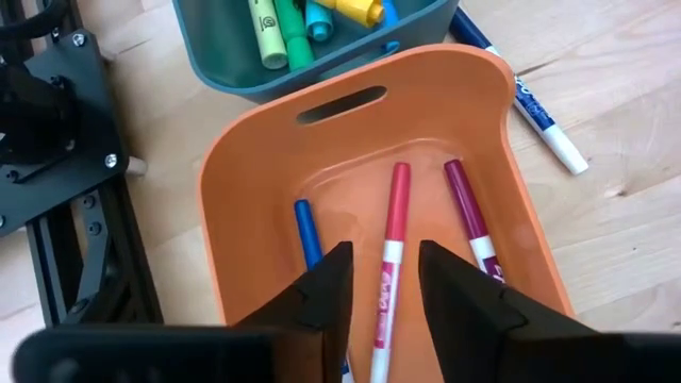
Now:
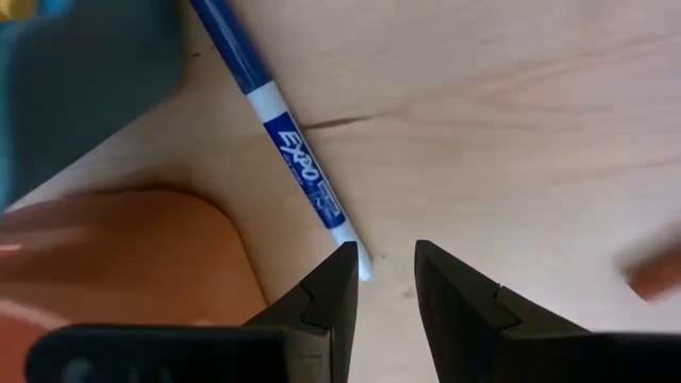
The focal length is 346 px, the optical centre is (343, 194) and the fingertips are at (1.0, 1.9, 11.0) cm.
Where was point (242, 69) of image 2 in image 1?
[476, 42]
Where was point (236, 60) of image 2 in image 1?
[475, 36]
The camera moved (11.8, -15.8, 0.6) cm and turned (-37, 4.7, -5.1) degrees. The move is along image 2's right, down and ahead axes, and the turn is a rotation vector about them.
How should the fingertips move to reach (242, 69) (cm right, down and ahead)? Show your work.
Same point in image 1: (476, 42)
Lens distortion: small
With the camera's turn undone = (476, 42) rotated by (37, -4.7, 5.1) degrees = (573, -368)
Disparity in y = -368 - 69 = -437 px
Pixels from centre = -368 - 194 = -562 px
Depth = (focal length * move down - pixels from centre * move ahead) / disparity = (346 * (-15.8) - (-562) * 0.6) / (-437) = (-5466.8 - (-337.2)) / (-437) = -5129.6 / (-437) = 11.7 cm
Right of the camera = (x - centre x) * depth / focal length = (242 - 343) * 11.7 / 346 = -3.4 cm
Down from the camera = (y - centre y) * depth / focal length = (69 - 194) * 11.7 / 346 = -4.2 cm
From the fingertips = (right, down, depth) - fingertips = (-3.4, -4.2, 11.7) - (1.0, 1.9, 11.0) = (-4.4, -6.1, 0.7) cm
Between the fingers? no
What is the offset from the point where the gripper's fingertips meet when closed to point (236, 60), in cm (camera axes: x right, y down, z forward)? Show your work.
Same point in image 1: (475, 36)
Lens distortion: small
With the camera's turn undone = (475, 36) rotated by (37, -4.7, 5.1) degrees = (576, -387)
Disparity in y = -387 - 60 = -447 px
Pixels from centre = -387 - 194 = -581 px
Depth = (focal length * move down - pixels from centre * move ahead) / disparity = (346 * (-15.8) - (-581) * 0.6) / (-447) = (-5466.8 - (-348.6)) / (-447) = -5118.2 / (-447) = 11.5 cm
Right of the camera = (x - centre x) * depth / focal length = (236 - 343) * 11.5 / 346 = -3.6 cm
Down from the camera = (y - centre y) * depth / focal length = (60 - 194) * 11.5 / 346 = -4.5 cm
From the fingertips = (right, down, depth) - fingertips = (-3.6, -4.5, 11.5) - (1.0, 1.9, 11.0) = (-4.6, -6.4, 0.5) cm
Between the fingers? no
